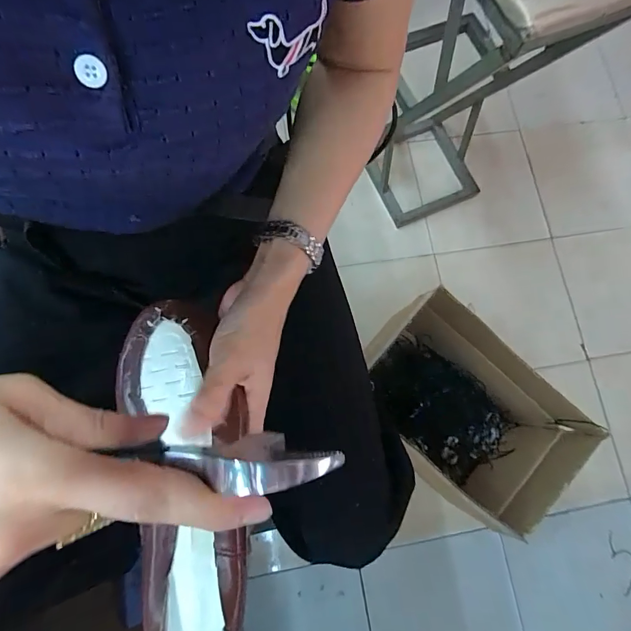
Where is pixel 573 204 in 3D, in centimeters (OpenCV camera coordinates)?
(92.2, -39.9, 146.1)

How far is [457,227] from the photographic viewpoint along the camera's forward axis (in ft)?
4.367

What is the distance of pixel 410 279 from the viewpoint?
1311 mm

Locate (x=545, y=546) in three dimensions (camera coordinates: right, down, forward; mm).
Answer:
(676, 679, 1200)

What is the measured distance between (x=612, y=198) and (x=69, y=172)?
169.5 cm

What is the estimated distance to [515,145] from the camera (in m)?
1.413

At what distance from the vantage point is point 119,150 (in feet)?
0.631

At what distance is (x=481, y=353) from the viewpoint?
95.7cm

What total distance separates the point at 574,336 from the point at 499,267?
1.006 ft

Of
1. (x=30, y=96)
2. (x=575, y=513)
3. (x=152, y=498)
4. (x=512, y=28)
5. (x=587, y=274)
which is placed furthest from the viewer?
(x=587, y=274)

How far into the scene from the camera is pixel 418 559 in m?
1.102

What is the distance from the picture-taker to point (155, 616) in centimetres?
24.1

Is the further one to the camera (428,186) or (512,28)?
(428,186)

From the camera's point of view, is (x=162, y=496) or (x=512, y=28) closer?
(x=162, y=496)

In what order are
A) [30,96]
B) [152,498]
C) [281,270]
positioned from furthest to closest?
[281,270]
[30,96]
[152,498]

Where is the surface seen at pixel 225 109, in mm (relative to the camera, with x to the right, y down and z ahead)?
(-45, -103, 200)

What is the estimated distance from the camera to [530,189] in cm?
137.9

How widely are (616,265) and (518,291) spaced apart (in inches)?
14.65

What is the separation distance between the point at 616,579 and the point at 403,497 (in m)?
1.177

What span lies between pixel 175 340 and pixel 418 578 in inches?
44.54

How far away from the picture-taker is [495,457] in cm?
108.3

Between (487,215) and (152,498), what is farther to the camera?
(487,215)

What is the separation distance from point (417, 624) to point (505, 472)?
45.9 cm
